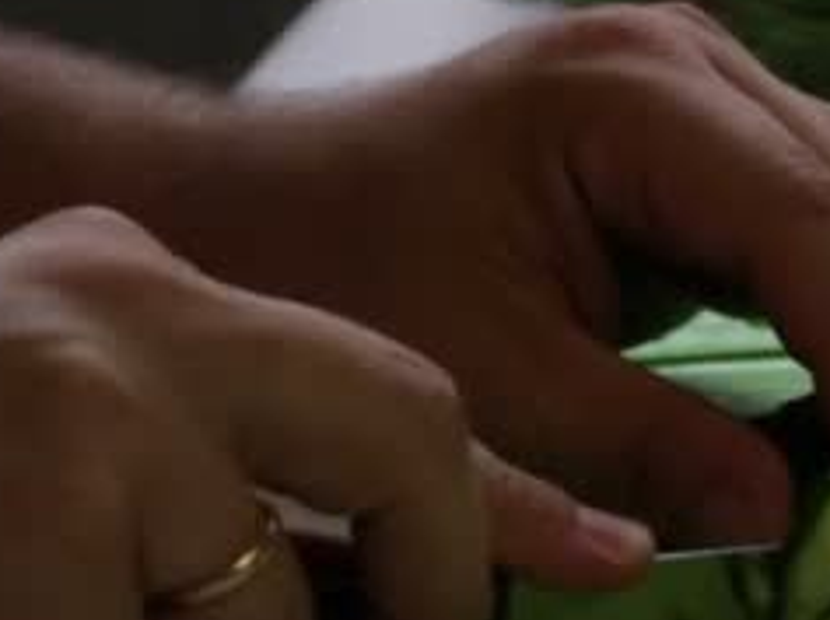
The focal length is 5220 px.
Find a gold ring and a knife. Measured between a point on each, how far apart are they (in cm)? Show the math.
Gold ring: pixel (229, 572), depth ≈ 81.0 cm
Knife: pixel (653, 600), depth ≈ 87.5 cm
Difference across the image ≈ 6.2 cm
Depth difference = 87.5 - 81.0 = 6.5 cm
Straight-line distance = √(difference across the image² + depth difference²) = √(6.2² + 6.5²) = 9.0 cm
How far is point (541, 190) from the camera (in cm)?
93.2
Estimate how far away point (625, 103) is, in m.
0.925
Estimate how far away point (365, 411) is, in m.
0.814
